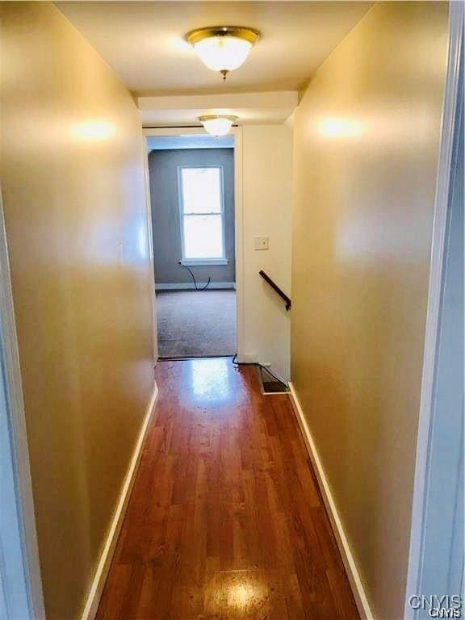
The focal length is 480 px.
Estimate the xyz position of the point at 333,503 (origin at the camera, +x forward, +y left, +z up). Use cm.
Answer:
(222, -47, -90)

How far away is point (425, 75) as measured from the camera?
1.10m

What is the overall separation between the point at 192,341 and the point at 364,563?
3470mm

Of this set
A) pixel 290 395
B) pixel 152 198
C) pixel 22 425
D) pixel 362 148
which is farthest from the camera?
pixel 152 198

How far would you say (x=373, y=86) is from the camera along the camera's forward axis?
4.90 ft

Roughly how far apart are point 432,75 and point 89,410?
148cm

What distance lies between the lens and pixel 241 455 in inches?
112

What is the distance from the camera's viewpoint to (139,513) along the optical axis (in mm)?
2338

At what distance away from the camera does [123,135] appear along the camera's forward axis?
2.51 metres

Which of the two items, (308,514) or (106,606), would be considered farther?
(308,514)

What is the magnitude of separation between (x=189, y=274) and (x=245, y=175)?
3.91 meters

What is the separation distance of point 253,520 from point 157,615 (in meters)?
0.65

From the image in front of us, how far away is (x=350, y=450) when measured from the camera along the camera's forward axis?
1.89m

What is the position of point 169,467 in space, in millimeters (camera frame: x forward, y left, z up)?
(2730, 360, -902)

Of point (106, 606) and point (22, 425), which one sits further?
point (106, 606)

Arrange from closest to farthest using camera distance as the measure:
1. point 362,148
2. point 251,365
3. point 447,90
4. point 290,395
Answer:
point 447,90 → point 362,148 → point 290,395 → point 251,365

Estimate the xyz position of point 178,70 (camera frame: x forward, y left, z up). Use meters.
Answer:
(2.24, 0.26, 1.13)

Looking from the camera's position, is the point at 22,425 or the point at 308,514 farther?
the point at 308,514

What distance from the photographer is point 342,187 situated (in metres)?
1.91

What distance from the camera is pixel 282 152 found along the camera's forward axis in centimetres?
388

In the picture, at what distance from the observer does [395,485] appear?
4.49 feet

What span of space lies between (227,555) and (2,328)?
1.54 m

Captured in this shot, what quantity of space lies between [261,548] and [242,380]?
190cm
